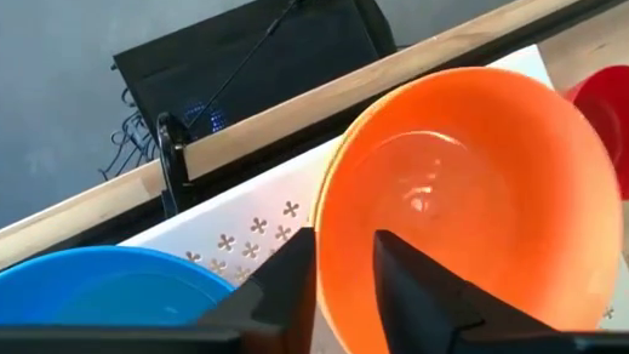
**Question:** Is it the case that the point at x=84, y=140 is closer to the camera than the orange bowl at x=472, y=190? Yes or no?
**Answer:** no

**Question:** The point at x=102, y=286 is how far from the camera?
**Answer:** It's about 15 cm away.

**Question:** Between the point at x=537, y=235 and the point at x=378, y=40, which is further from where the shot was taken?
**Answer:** The farther one is the point at x=378, y=40.

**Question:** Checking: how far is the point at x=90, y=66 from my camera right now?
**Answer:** 113 cm, roughly.

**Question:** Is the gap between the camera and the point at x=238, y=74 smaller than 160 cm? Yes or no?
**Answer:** yes

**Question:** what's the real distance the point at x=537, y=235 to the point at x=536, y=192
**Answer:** Best guess: 2 cm.

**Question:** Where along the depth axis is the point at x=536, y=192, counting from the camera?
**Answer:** It's roughly 17 cm from the lens.

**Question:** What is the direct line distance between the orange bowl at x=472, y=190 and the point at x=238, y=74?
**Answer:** Around 57 cm.

